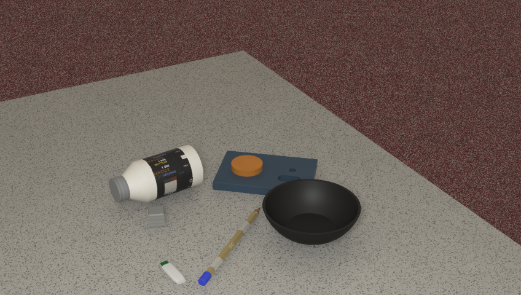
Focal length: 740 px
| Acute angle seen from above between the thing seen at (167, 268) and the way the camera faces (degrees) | 35 |
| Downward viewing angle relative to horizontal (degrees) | 30 |
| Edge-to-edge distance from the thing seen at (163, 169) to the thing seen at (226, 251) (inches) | 3.2 |
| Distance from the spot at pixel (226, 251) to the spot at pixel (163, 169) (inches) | 5.5 |
